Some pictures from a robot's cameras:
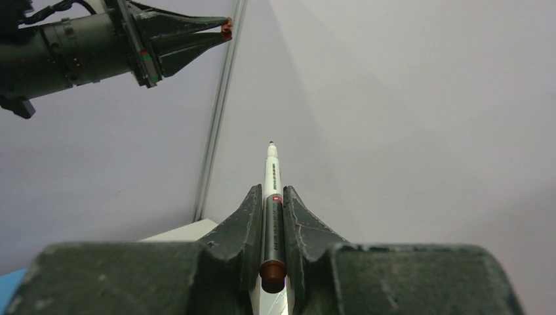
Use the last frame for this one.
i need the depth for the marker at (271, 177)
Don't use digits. sixteen centimetres
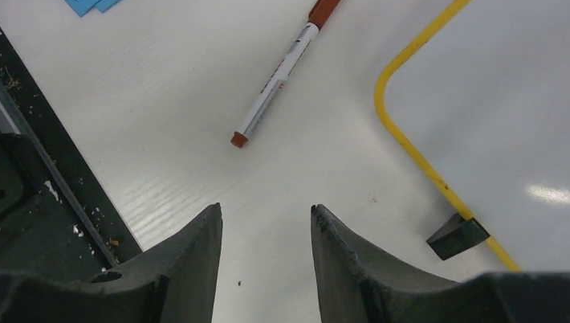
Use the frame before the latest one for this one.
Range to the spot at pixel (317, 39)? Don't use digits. eighty-one centimetres
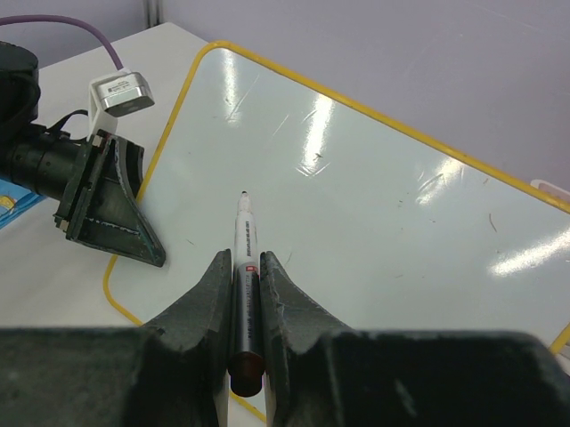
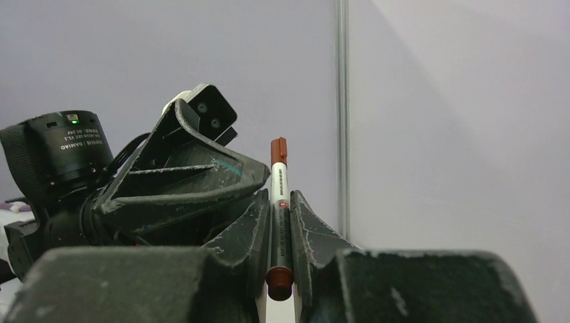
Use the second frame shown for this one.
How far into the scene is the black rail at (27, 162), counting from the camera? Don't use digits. twenty-two centimetres
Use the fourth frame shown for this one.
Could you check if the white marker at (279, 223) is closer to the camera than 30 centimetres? yes
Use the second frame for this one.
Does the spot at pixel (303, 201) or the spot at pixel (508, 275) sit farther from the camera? the spot at pixel (303, 201)
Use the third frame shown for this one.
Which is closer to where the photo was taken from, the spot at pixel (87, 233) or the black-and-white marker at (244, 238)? the black-and-white marker at (244, 238)
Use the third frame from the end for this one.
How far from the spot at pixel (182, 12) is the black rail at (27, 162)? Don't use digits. fifteen centimetres
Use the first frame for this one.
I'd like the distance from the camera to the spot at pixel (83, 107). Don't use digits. sixty-four centimetres
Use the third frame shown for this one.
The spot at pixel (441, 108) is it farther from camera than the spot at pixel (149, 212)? yes
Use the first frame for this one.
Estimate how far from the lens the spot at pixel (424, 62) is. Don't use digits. sixty-eight centimetres
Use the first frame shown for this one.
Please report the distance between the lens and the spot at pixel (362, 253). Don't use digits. three centimetres
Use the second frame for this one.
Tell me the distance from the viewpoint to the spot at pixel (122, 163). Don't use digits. twenty-three centimetres
